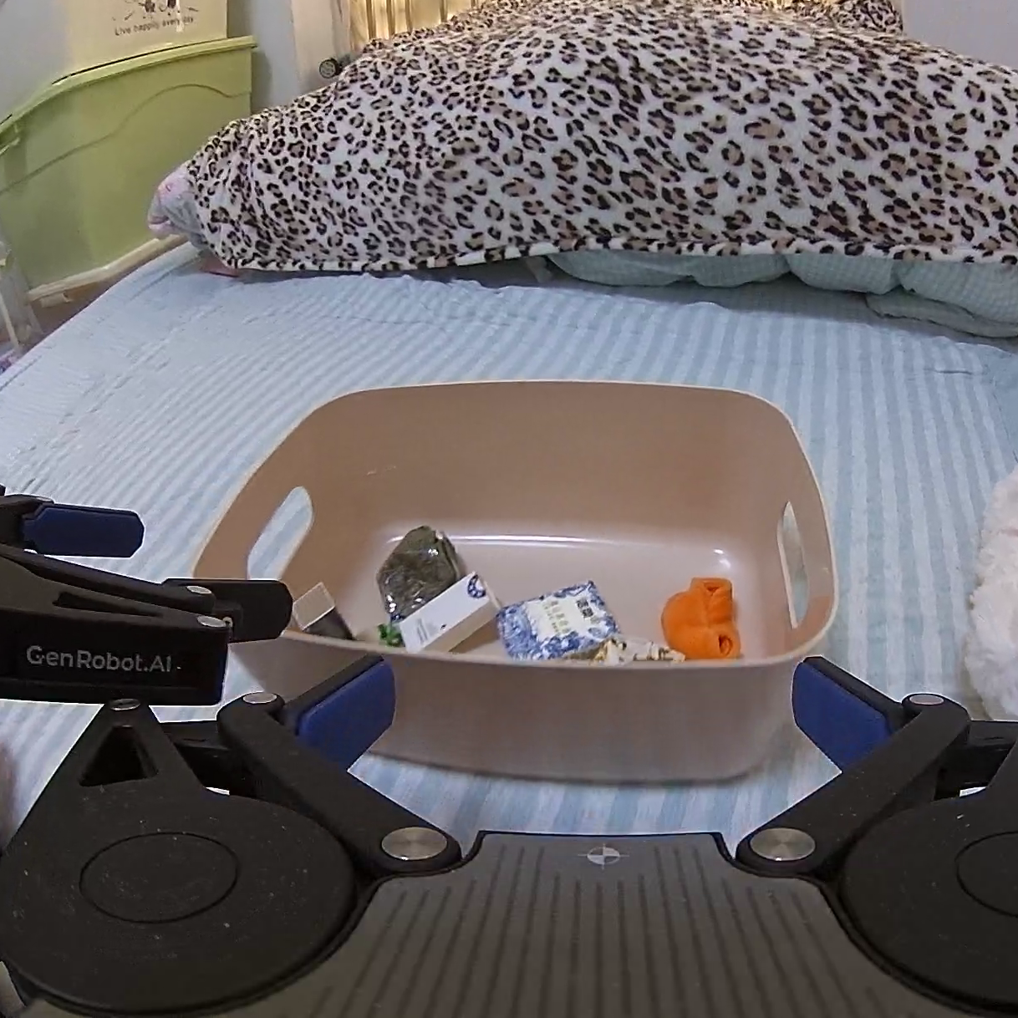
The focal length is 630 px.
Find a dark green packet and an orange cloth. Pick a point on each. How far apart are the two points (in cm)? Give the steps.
Dark green packet: at (419, 567), depth ≈ 37.4 cm
Orange cloth: at (703, 615), depth ≈ 34.4 cm
Gap in the image plane ≈ 17.1 cm
Depth gap = 37.4 - 34.4 = 3.0 cm
Distance = √(gap in the image plane² + depth gap²) = √(17.1² + 3.0²) = 17.4 cm
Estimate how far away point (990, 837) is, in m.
0.052
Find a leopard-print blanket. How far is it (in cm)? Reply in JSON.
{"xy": [674, 124], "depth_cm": 57.6}
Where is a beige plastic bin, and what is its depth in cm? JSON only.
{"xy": [523, 413], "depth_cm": 37.3}
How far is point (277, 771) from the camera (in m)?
0.069
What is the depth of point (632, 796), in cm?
28.6
